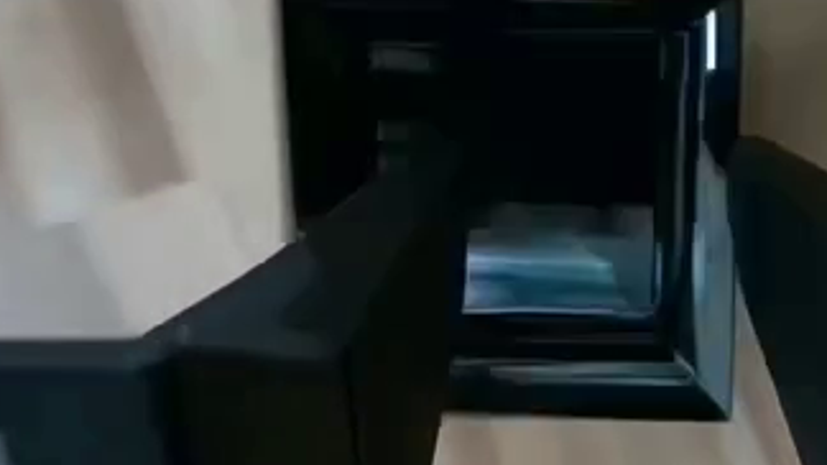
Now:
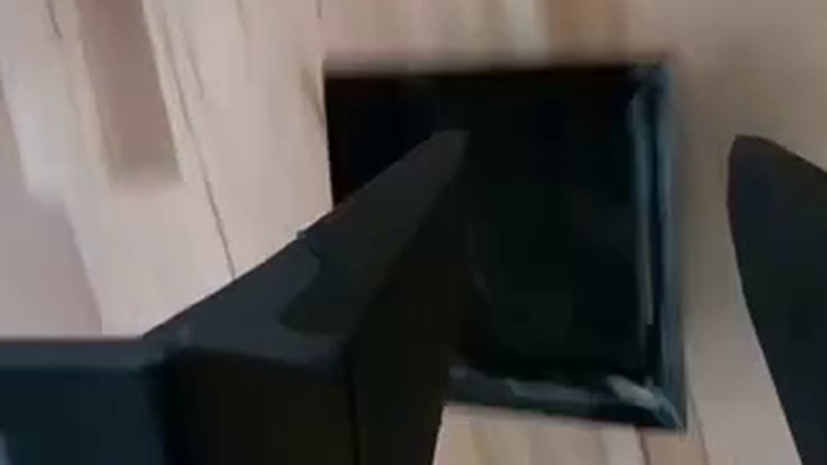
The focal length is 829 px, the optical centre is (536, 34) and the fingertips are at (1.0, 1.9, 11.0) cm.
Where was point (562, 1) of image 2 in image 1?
out of view
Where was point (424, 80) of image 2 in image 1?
[432, 11]
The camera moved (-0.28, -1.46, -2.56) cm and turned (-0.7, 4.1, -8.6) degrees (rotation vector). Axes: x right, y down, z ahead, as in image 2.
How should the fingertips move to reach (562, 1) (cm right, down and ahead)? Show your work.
Same point in image 1: out of view, so can't triangulate
Estimated depth: about 15.2 cm
Right of the camera = (x - centre x) * depth / focal length = (562 - 536) * 15.2 / 829 = 0.5 cm
Down from the camera = (y - centre y) * depth / focal length = (1 - 34) * 15.2 / 829 = -0.6 cm
From the fingertips = (right, down, depth) - fingertips = (0.5, -0.6, 15.2) - (1.0, 1.9, 11.0) = (-0.5, -2.5, 4.2) cm
Is that point where the fingertips would close? no
